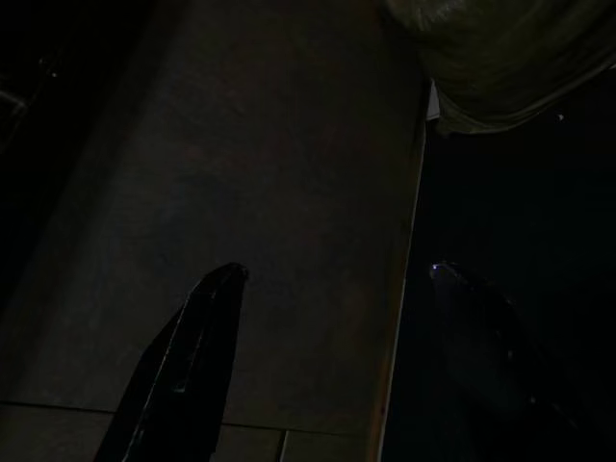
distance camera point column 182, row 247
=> Around 567 mm.
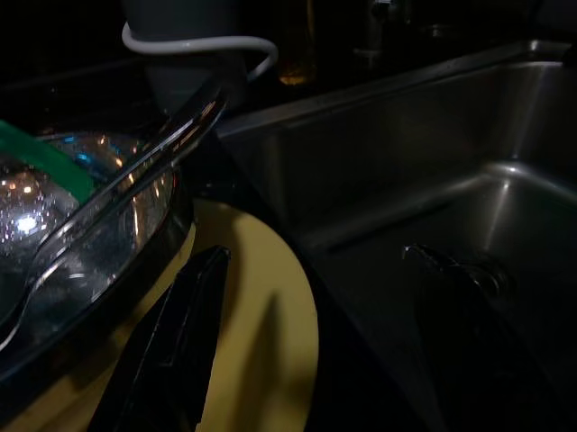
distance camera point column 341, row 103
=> Around 462 mm.
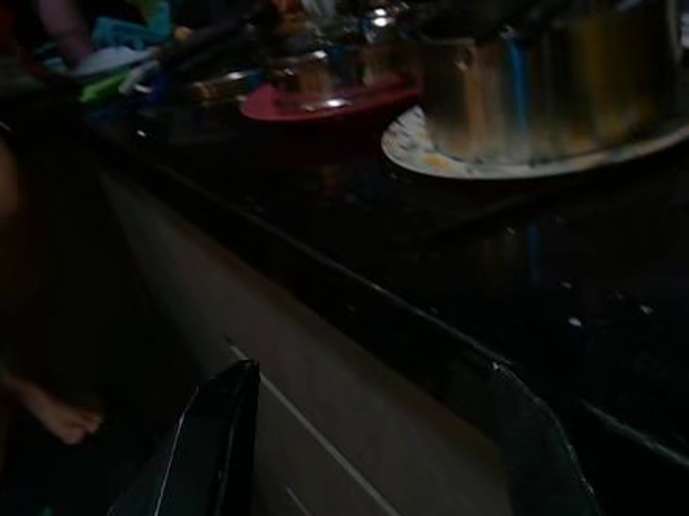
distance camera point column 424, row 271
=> Around 259 mm.
